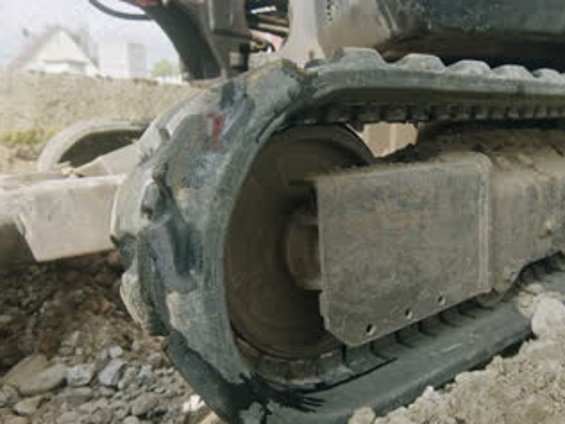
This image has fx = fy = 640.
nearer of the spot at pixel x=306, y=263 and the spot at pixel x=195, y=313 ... the spot at pixel x=195, y=313
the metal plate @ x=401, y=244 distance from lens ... 1.47 metres
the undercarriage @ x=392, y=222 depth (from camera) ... 1.44 metres
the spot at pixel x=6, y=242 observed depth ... 1.58 metres
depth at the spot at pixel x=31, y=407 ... 1.71 metres
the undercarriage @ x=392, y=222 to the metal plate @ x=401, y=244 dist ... 0.06 metres
